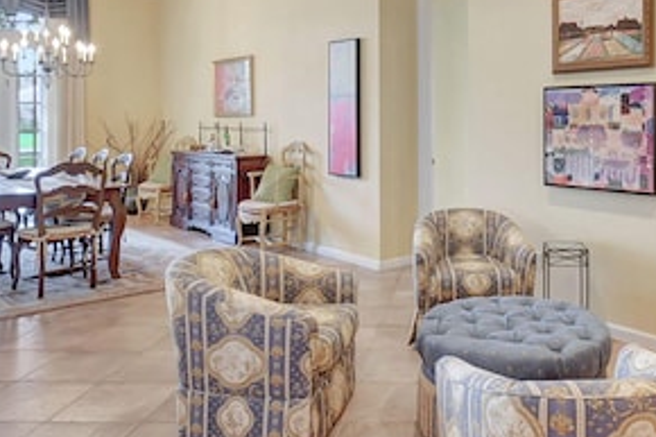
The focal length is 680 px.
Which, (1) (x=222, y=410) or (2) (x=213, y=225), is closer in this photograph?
(1) (x=222, y=410)

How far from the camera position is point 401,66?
5933 millimetres

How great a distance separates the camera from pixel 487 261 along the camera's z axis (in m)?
3.92

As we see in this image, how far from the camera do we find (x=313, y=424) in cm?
293

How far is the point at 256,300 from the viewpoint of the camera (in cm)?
289

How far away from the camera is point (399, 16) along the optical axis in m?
5.83

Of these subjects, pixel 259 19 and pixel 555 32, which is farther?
pixel 259 19

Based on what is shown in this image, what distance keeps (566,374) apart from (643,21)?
2168 millimetres

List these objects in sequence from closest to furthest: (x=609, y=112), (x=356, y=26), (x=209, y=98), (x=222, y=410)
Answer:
(x=222, y=410), (x=609, y=112), (x=356, y=26), (x=209, y=98)

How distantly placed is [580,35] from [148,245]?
5.23 meters

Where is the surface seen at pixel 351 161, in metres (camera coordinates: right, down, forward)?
(0.25, -0.53, 6.30)

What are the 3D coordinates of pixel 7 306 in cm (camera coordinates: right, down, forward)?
(-218, 58, 549)

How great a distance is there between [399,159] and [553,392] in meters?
4.64

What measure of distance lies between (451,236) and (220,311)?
1668 millimetres

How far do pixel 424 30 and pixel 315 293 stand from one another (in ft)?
10.9

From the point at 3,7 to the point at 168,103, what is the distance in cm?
217

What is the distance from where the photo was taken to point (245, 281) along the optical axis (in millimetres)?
3347

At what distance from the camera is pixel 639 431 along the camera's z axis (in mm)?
1487

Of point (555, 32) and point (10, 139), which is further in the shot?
point (10, 139)

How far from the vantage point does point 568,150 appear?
403 cm

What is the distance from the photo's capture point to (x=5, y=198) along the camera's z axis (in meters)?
5.57

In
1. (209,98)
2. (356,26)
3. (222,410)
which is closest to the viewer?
(222,410)

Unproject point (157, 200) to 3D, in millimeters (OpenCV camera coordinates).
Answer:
(-2072, -274, 9318)
